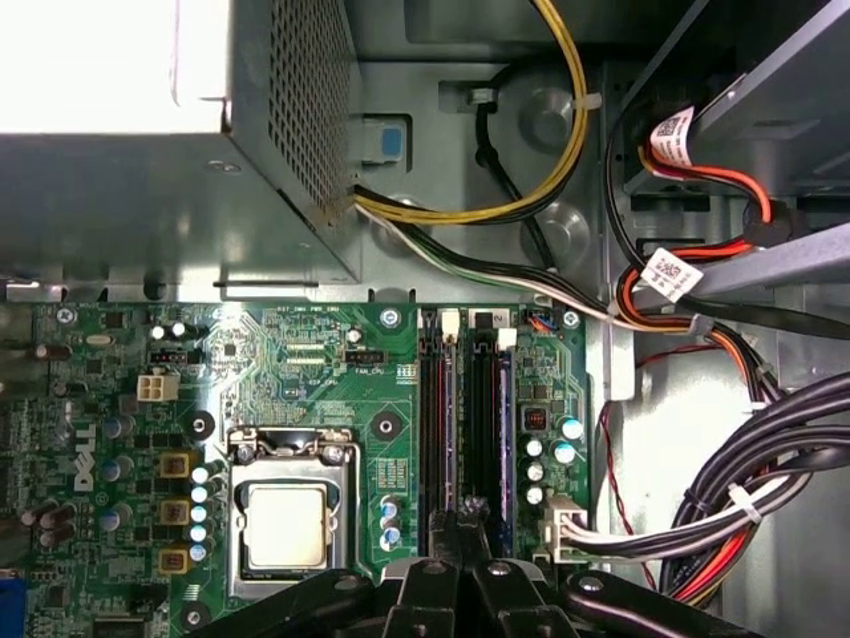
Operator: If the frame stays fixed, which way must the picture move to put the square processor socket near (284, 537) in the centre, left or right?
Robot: right
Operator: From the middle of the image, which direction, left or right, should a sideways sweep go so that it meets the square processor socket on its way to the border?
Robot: left
